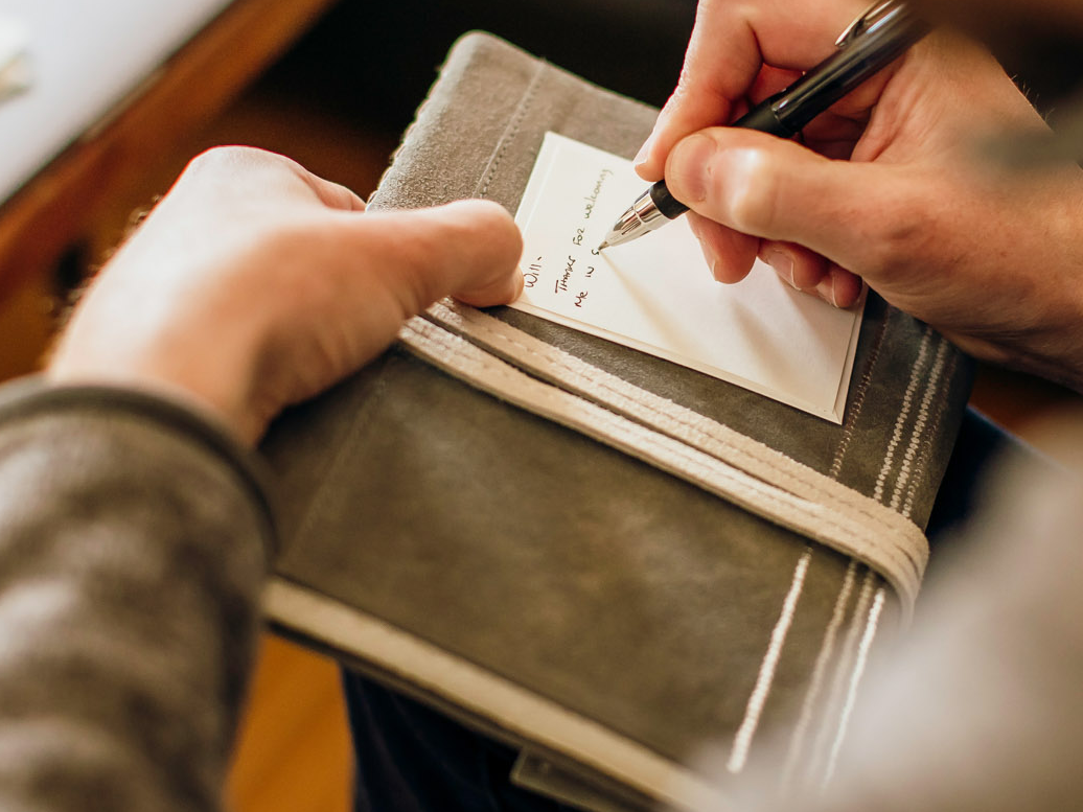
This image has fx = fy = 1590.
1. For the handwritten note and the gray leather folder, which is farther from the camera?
The handwritten note
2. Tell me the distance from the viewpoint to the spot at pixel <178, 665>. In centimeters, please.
31.2 centimetres
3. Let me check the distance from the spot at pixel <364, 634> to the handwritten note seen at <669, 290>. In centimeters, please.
15.3 centimetres
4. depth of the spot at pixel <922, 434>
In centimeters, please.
45.8 centimetres
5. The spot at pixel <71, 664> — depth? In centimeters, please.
30.3 centimetres
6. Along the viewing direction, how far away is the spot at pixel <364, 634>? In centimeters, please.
37.1 centimetres
